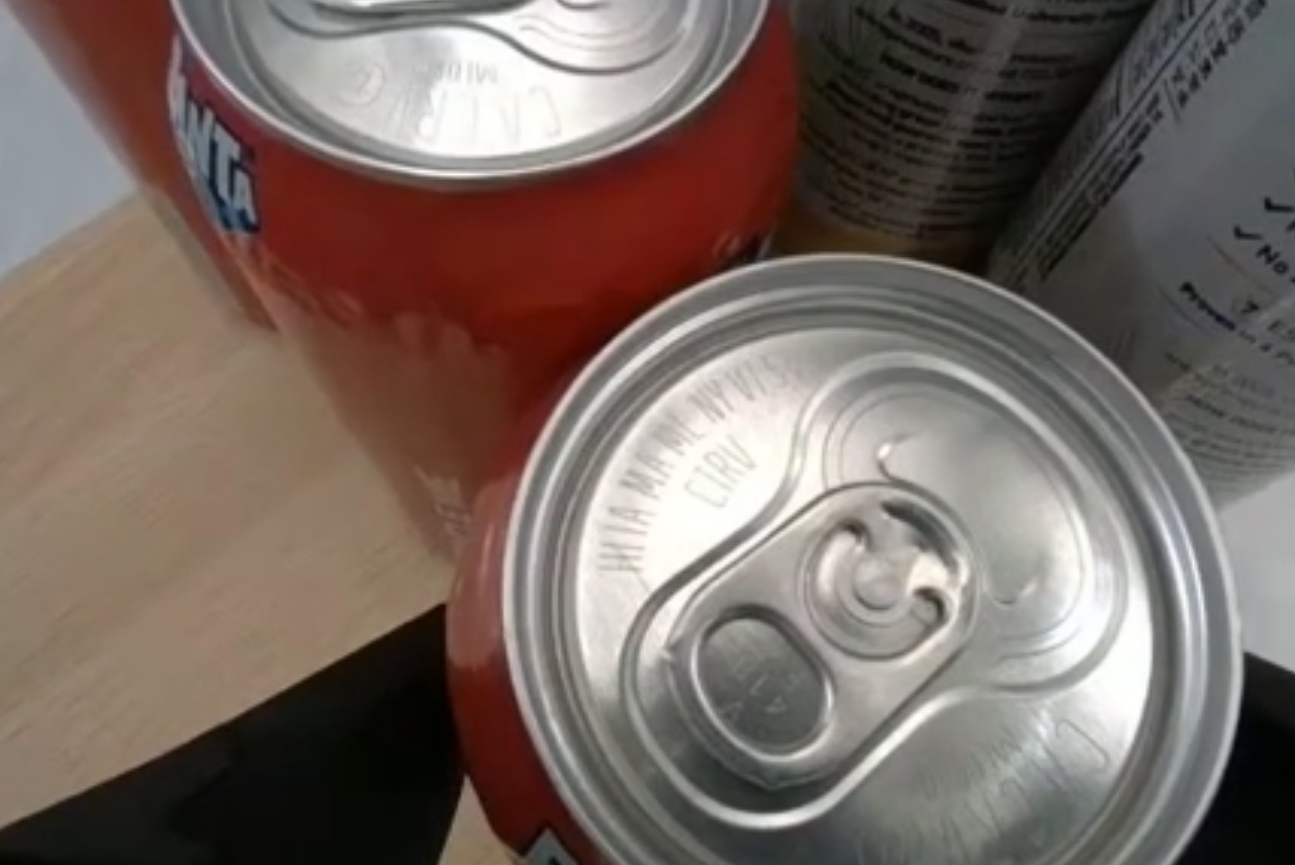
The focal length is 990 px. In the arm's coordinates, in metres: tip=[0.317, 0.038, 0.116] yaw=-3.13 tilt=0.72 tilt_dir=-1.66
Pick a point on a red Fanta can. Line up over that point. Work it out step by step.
Red Fanta can: pixel (868, 632)
Spot straight below the gripper: (770, 645)
Offset right in the image ≈ 0.000 m
Offset up in the image ≈ -0.007 m
Image right, in the arm's axes = (cos(yaw), sin(yaw)) = (cos(-3.13), sin(-3.13)) = (-1.000, -0.012)
Image up, in the arm's axes = (-sin(yaw), cos(yaw)) = (0.012, -1.000)
Move = offset right × image right + offset up × image up = 0.000 × (-1.000, -0.012) + (-0.007) × (0.012, -1.000) = (0.000, 0.007) m
Target = tip + move = (0.317, 0.038) + (0.000, 0.007) = (0.317, 0.045) m
Distance to move = √(0.000² + 0.007²) = 0.007 m
Lined up before the move (within 0.02 m)? 0.007 < 0.02, so yes
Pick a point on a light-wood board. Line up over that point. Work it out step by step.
Light-wood board: pixel (34, 496)
Spot straight below the gripper: (770, 645)
Offset right in the image ≈ -0.129 m
Offset up in the image ≈ 0.041 m
Image right, in the arm's axes = (cos(yaw), sin(yaw)) = (cos(-3.13), sin(-3.13)) = (-1.000, -0.012)
Image up, in the arm's axes = (-sin(yaw), cos(yaw)) = (0.012, -1.000)
Move = offset right × image right + offset up × image up = -0.129 × (-1.000, -0.012) + 0.041 × (0.012, -1.000) = (0.129, -0.039) m
Target = tip + move = (0.317, 0.038) + (0.129, -0.039) = (0.446, -0.001) m
Distance to move = √(0.129² + (-0.039)²) = 0.135 m
Lined up before the move (within 0.02 m)? 0.135 ≥ 0.02, so no
